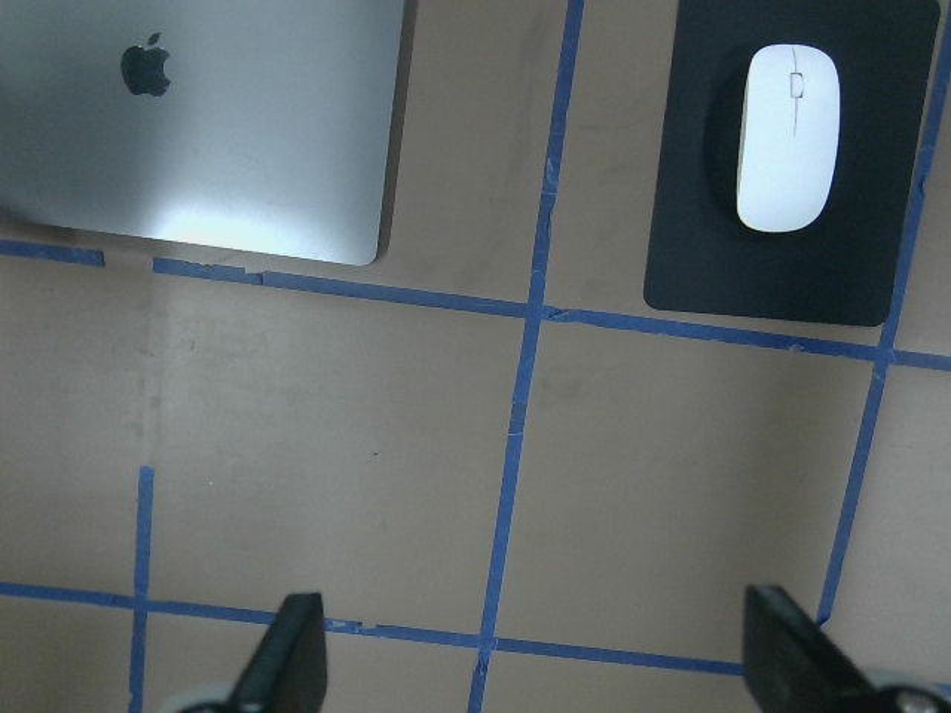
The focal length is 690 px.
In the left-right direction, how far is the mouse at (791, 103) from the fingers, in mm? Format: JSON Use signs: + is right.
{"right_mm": 176}

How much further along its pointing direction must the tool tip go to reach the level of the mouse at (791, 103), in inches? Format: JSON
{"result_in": 11.0}

